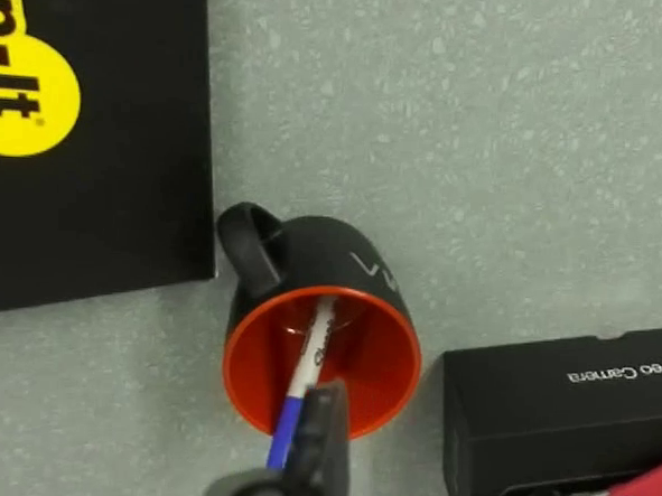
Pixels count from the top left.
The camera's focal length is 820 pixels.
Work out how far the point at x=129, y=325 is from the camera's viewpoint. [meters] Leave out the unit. 0.450
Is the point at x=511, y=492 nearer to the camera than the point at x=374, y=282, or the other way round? point at x=374, y=282
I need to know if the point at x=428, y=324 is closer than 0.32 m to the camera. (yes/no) No
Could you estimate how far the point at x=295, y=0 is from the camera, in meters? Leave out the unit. 0.377
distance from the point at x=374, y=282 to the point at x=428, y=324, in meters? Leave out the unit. 0.112
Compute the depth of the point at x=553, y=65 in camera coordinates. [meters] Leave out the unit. 0.398
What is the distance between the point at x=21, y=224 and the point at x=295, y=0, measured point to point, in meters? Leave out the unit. 0.155
